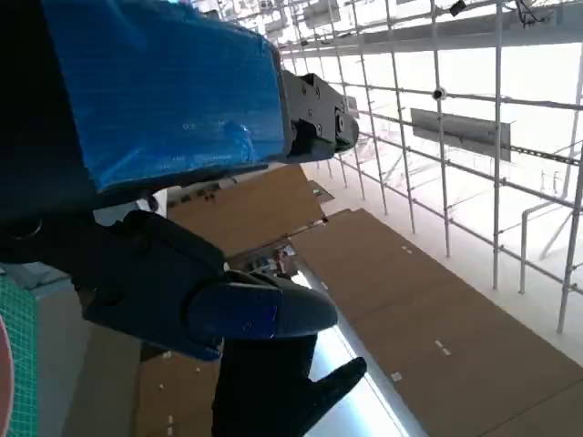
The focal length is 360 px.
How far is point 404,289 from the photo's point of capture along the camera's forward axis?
8.322 ft

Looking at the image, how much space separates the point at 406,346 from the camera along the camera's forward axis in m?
2.15

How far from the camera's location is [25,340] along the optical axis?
448mm

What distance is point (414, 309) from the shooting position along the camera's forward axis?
2.37 meters

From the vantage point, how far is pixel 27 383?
421 mm
